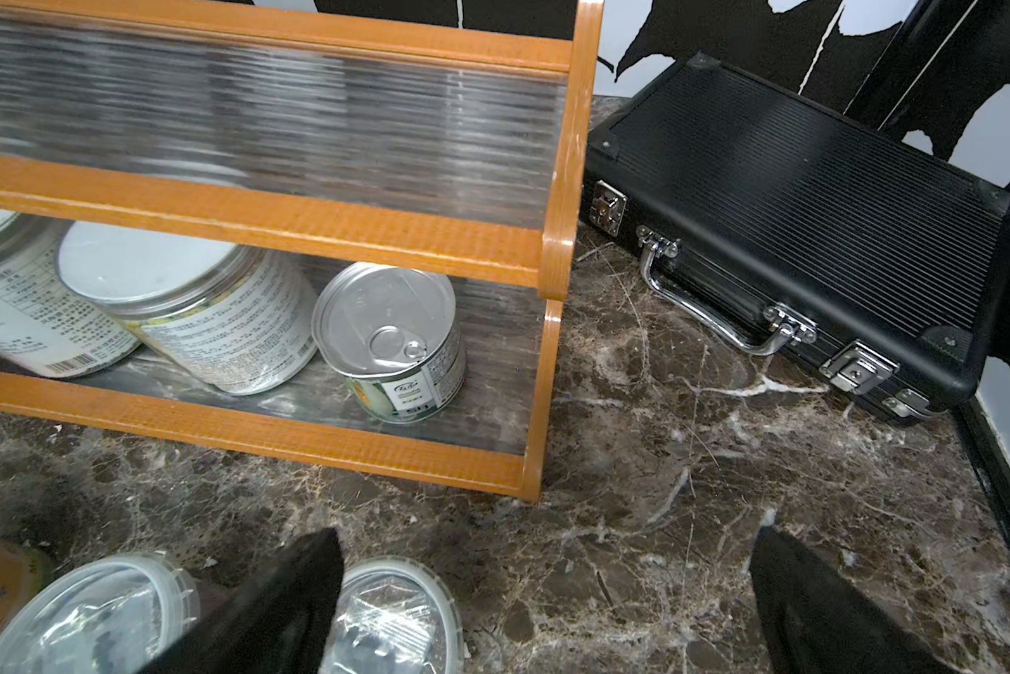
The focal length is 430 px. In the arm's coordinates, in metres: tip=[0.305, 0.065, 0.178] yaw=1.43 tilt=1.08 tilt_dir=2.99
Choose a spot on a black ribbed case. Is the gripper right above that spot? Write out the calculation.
Black ribbed case: at (794, 231)
Going straight down, the gripper lands at: (534, 596)
Offset right in the image: about 0.177 m
Offset up in the image: about 0.199 m
Image right, in the arm's axes = (cos(yaw), sin(yaw)) = (cos(1.43), sin(1.43)) = (0.140, 0.990)
Image up, in the arm's axes = (-sin(yaw), cos(yaw)) = (-0.990, 0.140)
Move = offset right * image right + offset up * image up = 0.177 * (0.140, 0.990) + 0.199 * (-0.990, 0.140) = (-0.172, 0.203) m
Goal = tip + move = (0.305, 0.065) + (-0.172, 0.203) = (0.133, 0.268) m
Distance to move = sqrt((-0.172)^2 + 0.203^2) = 0.266 m
Lined up (within 0.02 m)? 0.266 >= 0.02, so no
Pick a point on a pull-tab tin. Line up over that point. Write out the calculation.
Pull-tab tin: at (391, 343)
Going straight down, the gripper lands at: (534, 596)
Offset right in the image: about -0.077 m
Offset up in the image: about 0.098 m
Image right, in the arm's axes = (cos(yaw), sin(yaw)) = (cos(1.43), sin(1.43)) = (0.140, 0.990)
Image up, in the arm's axes = (-sin(yaw), cos(yaw)) = (-0.990, 0.140)
Move = offset right * image right + offset up * image up = -0.077 * (0.140, 0.990) + 0.098 * (-0.990, 0.140) = (-0.108, -0.063) m
Goal = tip + move = (0.305, 0.065) + (-0.108, -0.063) = (0.197, 0.002) m
Distance to move = sqrt((-0.108)^2 + (-0.063)^2) = 0.125 m
Lined up to begin with (within 0.02 m)? 0.125 >= 0.02, so no
